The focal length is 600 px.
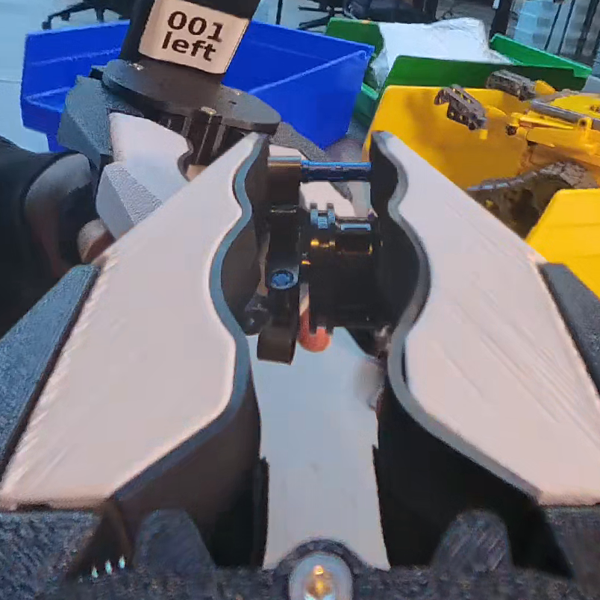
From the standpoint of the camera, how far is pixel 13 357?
0.082 metres

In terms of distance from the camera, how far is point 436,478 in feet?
0.248

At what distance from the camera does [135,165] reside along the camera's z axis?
0.168 metres

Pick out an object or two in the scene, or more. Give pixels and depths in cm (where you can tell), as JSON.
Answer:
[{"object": "blue bin", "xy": [309, 72]}, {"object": "yellow tracked block model", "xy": [564, 134], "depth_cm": 40.7}, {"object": "blue rod", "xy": [340, 172], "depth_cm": 13.7}, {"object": "green bin", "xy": [533, 67]}]

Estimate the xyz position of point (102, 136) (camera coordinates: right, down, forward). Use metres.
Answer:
(-0.059, -0.050, 0.178)

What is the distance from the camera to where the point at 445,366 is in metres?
0.079

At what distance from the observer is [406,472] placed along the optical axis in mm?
80

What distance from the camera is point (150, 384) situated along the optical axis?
0.078 meters

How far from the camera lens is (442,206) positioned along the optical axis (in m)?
0.105

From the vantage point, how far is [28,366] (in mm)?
81

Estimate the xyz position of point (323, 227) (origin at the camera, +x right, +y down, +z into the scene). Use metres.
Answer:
(0.005, -0.016, 0.127)
